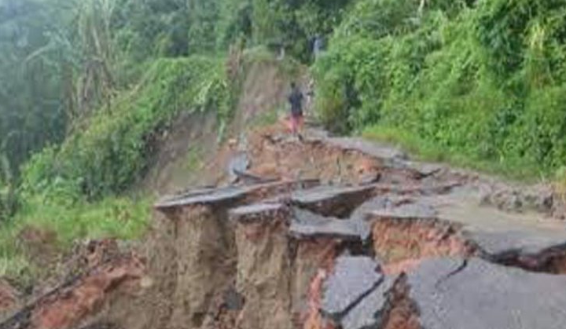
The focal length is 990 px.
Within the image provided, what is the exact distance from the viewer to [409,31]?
750 inches

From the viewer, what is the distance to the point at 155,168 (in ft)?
92.0

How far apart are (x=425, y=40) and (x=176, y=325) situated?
8401mm

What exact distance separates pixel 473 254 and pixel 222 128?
20.9 metres

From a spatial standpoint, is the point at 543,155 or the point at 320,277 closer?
the point at 320,277

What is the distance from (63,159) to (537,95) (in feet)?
61.5

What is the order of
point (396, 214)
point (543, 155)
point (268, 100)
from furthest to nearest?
1. point (268, 100)
2. point (543, 155)
3. point (396, 214)

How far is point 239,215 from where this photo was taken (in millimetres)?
8875

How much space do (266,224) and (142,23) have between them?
1062 inches

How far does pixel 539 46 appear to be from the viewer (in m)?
12.1

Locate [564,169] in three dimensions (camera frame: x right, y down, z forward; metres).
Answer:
(2.88, 0.06, 10.15)

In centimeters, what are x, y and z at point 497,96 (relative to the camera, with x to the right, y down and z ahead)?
(289, -92, 1336)

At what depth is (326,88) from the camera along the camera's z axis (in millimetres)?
19672

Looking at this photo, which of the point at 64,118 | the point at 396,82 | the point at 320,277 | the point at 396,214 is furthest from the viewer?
the point at 64,118

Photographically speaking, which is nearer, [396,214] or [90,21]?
[396,214]

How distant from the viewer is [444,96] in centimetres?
1516

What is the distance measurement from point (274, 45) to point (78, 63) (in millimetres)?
7828

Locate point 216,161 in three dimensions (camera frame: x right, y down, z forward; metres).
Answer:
(-1.64, -0.08, 24.39)

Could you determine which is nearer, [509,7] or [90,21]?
[509,7]

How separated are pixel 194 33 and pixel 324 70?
1394 cm

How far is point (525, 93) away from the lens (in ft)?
41.9

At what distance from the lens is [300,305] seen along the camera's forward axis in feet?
25.8

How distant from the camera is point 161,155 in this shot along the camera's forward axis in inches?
1112
